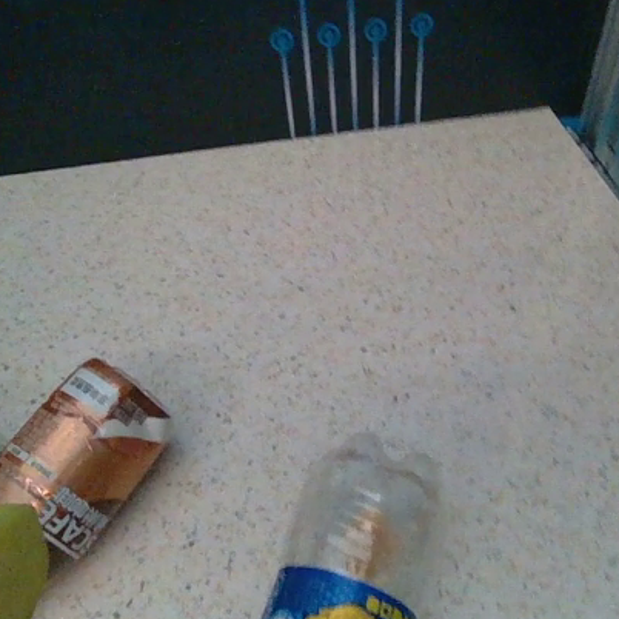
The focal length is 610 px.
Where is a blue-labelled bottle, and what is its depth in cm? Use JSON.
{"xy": [339, 615], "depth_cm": 20.8}
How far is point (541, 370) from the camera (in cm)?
34.4
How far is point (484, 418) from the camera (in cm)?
32.6
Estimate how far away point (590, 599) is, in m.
0.26
